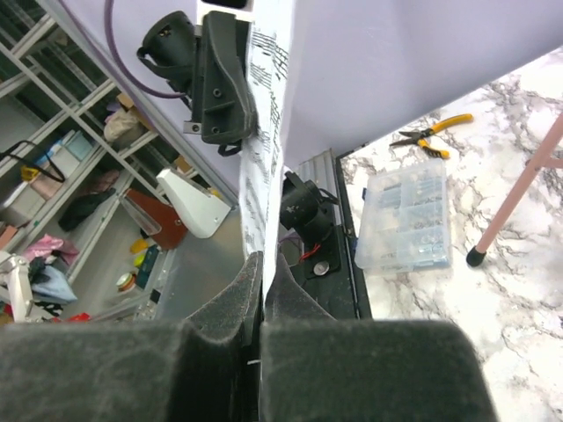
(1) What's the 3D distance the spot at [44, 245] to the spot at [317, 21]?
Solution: Best guess: 1861mm.
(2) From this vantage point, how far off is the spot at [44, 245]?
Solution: 1834mm or so.
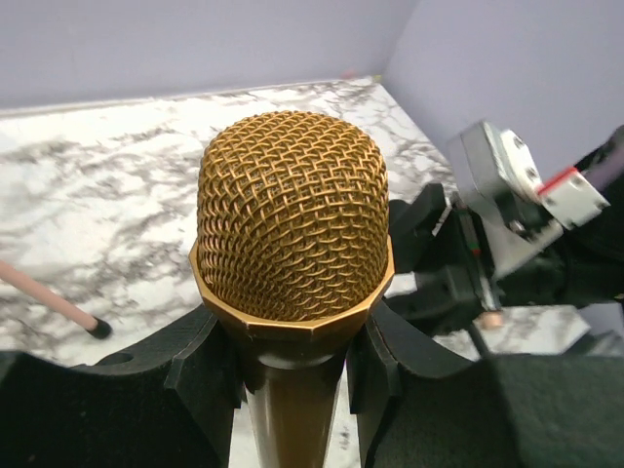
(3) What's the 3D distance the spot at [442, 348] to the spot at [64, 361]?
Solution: Best guess: 462mm.
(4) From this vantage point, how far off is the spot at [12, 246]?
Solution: 461mm or so.
